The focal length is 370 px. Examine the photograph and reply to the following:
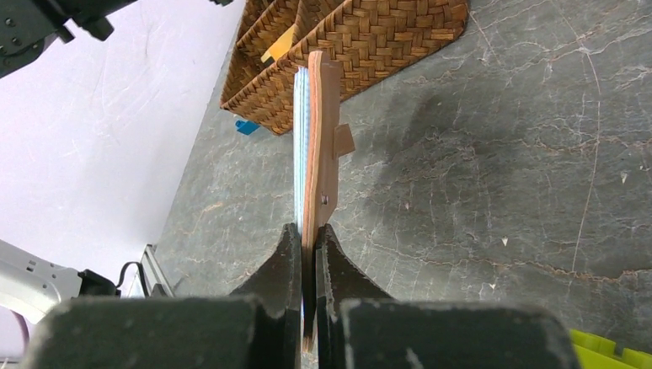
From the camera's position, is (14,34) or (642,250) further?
(14,34)

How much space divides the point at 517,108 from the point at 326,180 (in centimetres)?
14.8

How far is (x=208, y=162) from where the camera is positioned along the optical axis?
25.43 inches

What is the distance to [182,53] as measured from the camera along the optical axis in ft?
2.642

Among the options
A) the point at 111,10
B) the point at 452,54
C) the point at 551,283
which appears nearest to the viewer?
the point at 551,283

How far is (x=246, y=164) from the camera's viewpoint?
504 mm

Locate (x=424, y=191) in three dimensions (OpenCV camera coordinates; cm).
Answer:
(6.5, 0.5, 24.4)

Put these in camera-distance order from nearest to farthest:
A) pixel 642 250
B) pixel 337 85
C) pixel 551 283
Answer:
pixel 337 85 < pixel 642 250 < pixel 551 283

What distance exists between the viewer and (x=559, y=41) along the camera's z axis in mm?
203

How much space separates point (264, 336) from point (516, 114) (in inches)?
8.33

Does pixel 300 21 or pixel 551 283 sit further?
pixel 300 21

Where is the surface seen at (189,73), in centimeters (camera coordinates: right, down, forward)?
(-31.2, -25.2, 81.9)

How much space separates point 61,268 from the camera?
0.469m

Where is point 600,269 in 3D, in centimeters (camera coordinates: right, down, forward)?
(11.6, 3.6, 15.6)

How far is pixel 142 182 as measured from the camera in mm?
794

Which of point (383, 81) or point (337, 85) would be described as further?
point (383, 81)

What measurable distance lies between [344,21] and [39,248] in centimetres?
77.5

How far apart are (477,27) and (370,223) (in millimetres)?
156

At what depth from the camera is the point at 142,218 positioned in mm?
804

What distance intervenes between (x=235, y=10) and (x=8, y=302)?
726 millimetres

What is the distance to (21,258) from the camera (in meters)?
0.429

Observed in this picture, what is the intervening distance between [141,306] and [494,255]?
19.4 cm

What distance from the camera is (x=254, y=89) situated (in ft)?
1.174
